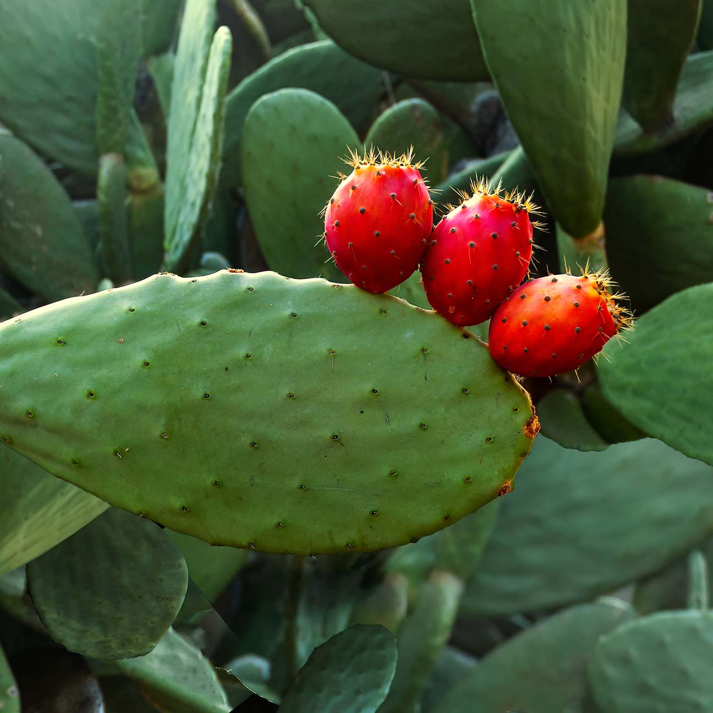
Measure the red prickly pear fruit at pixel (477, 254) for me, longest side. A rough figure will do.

About 0.08 meters

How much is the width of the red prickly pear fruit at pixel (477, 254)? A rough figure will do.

About 0.05 meters

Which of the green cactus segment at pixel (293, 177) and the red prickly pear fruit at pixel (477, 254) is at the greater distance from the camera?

The green cactus segment

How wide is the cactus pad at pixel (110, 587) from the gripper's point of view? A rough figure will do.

About 0.10 meters

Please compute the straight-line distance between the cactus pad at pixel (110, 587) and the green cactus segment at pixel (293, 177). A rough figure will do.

About 0.34 meters

